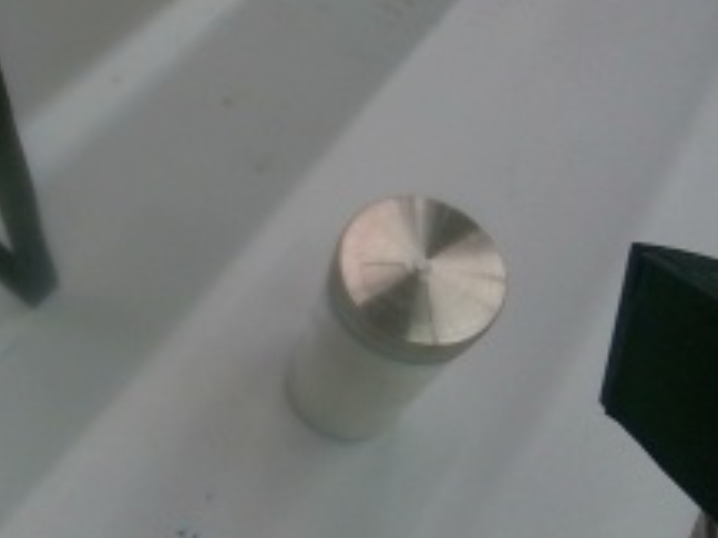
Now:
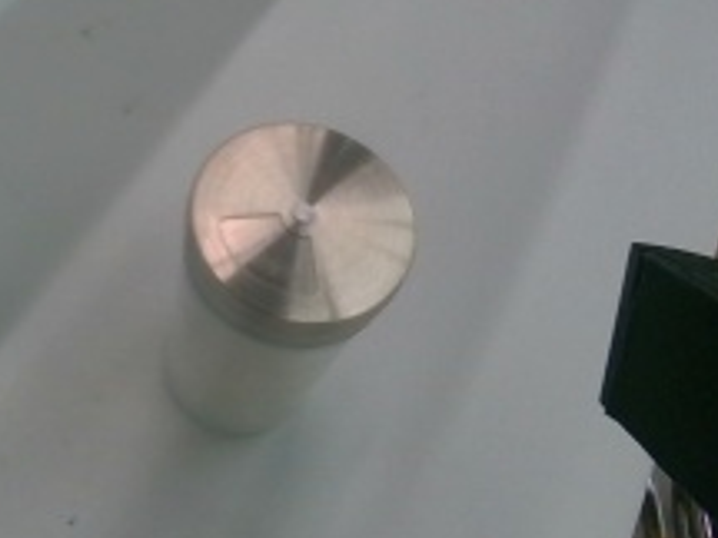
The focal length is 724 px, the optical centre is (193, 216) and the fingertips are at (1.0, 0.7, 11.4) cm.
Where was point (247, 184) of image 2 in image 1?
[382, 240]
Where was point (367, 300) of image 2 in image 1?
[466, 331]
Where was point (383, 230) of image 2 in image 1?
[481, 282]
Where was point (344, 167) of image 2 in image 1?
[455, 235]
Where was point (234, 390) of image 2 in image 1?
[346, 393]
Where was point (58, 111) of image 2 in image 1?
[204, 164]
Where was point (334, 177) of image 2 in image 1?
[447, 241]
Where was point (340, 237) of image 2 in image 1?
[449, 284]
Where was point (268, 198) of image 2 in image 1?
[397, 252]
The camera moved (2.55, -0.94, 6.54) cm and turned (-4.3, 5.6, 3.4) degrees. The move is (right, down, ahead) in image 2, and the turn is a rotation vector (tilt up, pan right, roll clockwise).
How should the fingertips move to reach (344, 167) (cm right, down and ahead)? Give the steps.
Match in image 1: (455, 235)
Lens distortion: small
With the camera's turn undone = (455, 235) rotated by (4.3, -5.6, -3.4) degrees = (377, 168)
Shift in x = 377 - 344 = 33 px
Pixels from centre = 377 - 193 = 184 px
Depth = (focal length × move right - pixels from centre × move ahead) / shift = (724 × 2.55 - 184 × 6.54) / 33 = (1846.2 - 1203.36) / 33 = 642.84 / 33 = 19.5 cm
Right of the camera = (x - centre x) × depth / focal length = (344 - 193) × 19.5 / 724 = 4.1 cm
Down from the camera = (y - centre y) × depth / focal length = (167 - 216) × 19.5 / 724 = -1.3 cm
From the fingertips = (right, down, depth) - fingertips = (4.1, -1.3, 19.5) - (1.0, 0.7, 11.4) = (3.1, -2.0, 8.1) cm
Between the fingers? no
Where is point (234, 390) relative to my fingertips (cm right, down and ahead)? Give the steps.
Match in image 1: (346, 393)
Lens distortion: small
With the camera's turn undone = (346, 393) rotated by (4.3, -5.6, -3.4) degrees = (280, 327)
Shift in y = 327 - 390 = -63 px
Pixels from centre = 327 - 216 = 111 px
Depth = (focal length × move down - pixels from centre × move ahead) / shift = (724 × (-0.94) - 111 × 6.54) / (-63) = (-680.56 - 725.94) / (-63) = -1406.5 / (-63) = 22.3 cm
Right of the camera = (x - centre x) × depth / focal length = (234 - 193) × 22.3 / 724 = 1.3 cm
Down from the camera = (y - centre y) × depth / focal length = (390 - 216) × 22.3 / 724 = 5.4 cm
From the fingertips = (right, down, depth) - fingertips = (1.3, 5.4, 22.3) - (1.0, 0.7, 11.4) = (0.3, 4.7, 10.9) cm
Between the fingers? no
